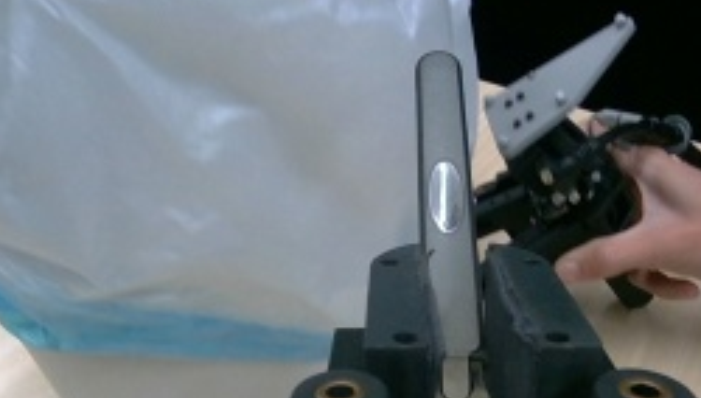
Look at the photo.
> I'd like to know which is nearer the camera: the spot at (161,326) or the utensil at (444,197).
The utensil at (444,197)
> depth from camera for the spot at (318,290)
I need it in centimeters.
22.0 cm
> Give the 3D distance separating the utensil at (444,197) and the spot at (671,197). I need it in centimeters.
24.0 cm
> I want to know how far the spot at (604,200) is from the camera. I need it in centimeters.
29.8 cm
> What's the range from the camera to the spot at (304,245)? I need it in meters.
0.211 m
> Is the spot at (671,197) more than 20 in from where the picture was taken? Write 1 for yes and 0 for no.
0
